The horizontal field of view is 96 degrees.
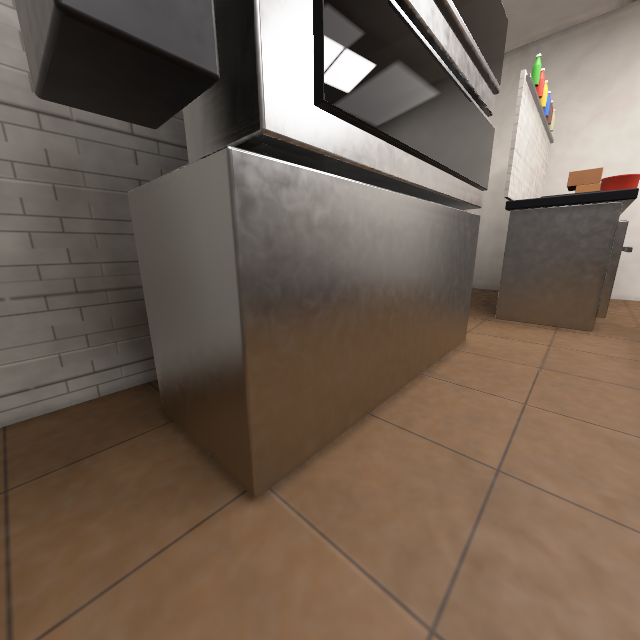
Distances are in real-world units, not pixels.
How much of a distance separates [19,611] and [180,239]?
81.8cm

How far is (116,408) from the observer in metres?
1.211

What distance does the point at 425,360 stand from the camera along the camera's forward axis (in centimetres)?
151.3

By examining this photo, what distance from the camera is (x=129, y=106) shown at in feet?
2.010

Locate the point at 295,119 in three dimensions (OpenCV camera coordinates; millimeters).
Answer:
(-55, -446, 635)

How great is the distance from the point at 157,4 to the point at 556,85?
200.92 inches

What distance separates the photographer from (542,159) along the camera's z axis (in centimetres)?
333.3

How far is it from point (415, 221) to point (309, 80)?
0.691 m

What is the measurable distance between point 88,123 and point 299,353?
127.7 centimetres

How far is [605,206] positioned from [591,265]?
1.363ft

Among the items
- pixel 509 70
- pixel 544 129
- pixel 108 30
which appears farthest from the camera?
pixel 509 70

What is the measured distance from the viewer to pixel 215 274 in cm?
67.7

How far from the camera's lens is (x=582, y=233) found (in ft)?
7.040

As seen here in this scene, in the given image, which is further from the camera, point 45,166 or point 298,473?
point 45,166

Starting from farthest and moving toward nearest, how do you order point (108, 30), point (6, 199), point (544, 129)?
point (544, 129), point (6, 199), point (108, 30)

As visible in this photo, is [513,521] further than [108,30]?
Yes

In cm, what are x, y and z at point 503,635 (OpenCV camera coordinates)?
(31.6, 54.4, 49.2)

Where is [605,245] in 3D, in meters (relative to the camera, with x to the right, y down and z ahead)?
(2.078, -0.542, 2.076)

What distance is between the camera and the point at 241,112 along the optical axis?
2.008ft

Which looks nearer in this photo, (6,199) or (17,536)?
(17,536)

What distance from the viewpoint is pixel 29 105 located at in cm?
101.4

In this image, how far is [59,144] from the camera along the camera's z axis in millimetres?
1085

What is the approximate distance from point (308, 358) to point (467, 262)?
1432 mm
